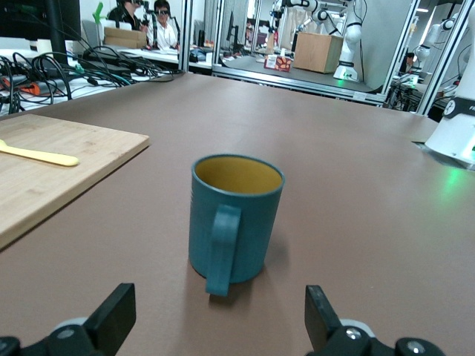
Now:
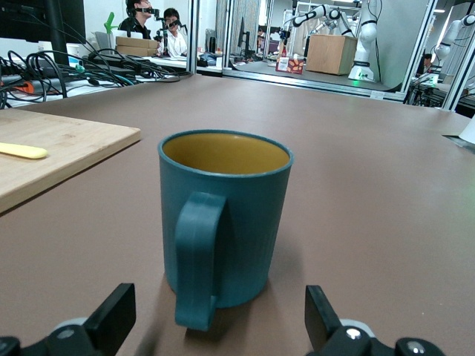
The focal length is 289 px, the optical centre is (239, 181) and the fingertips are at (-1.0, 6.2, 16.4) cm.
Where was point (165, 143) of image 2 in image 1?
[196, 166]
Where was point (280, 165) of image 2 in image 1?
[276, 186]
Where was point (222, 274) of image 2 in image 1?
[234, 260]
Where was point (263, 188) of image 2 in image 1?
[265, 202]
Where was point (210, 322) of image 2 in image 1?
[228, 291]
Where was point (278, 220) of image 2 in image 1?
[273, 222]
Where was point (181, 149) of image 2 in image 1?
[206, 171]
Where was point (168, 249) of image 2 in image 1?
[196, 242]
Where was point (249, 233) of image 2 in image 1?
[254, 233]
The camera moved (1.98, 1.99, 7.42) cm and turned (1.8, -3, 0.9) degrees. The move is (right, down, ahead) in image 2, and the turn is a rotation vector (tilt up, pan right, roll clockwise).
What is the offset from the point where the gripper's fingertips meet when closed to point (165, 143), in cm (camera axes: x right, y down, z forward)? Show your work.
Match in image 1: (196, 166)
Lens distortion: small
Corrected for the turn = (196, 166) rotated by (-1.8, 3, -0.9) degrees = (211, 176)
Parallax in x = 211 − 165 = 46 px
Pixels from centre = 211 − 239 = -28 px
Depth = (focal length × move right − pixels from centre × move ahead) ÷ parallax = (289 × 1.98 − (-28) × 7.42) ÷ 46 = (572.22 − (-207.76)) ÷ 46 = 779.98 ÷ 46 = 17.0 cm
Right of the camera = (x − centre x) × depth ÷ focal length = (165 − 239) × 17.0 ÷ 289 = -4.4 cm
Down from the camera = (y − centre y) × depth ÷ focal length = (143 − 181) × 17.0 ÷ 289 = -2.2 cm
From the fingertips = (right, down, depth) − fingertips = (-4.4, -2.2, 17.0) − (-1.0, 6.2, 16.4) = (-3.4, -8.4, 0.6) cm
Would the fingertips close on that exact spot? no
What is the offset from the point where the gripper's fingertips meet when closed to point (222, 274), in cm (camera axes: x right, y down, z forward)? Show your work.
Match in image 1: (234, 260)
Lens distortion: small
Corrected for the turn = (234, 260) rotated by (-1.8, 3, -0.9) degrees = (250, 270)
Parallax in x = 250 − 222 = 28 px
Pixels from centre = 250 − 239 = 11 px
Depth = (focal length × move right − pixels from centre × move ahead) ÷ parallax = (289 × 1.98 − 11 × 7.42) ÷ 28 = (572.22 − 81.62) ÷ 28 = 490.6 ÷ 28 = 17.5 cm
Right of the camera = (x − centre x) × depth ÷ focal length = (222 − 239) × 17.5 ÷ 289 = -1.0 cm
Down from the camera = (y − centre y) × depth ÷ focal length = (274 − 181) × 17.5 ÷ 289 = 5.6 cm
From the fingertips = (right, down, depth) − fingertips = (-1.0, 5.6, 17.5) − (-1.0, 6.2, 16.4) = (0.0, -0.6, 1.1) cm
Would the fingertips close on that exact spot? maybe
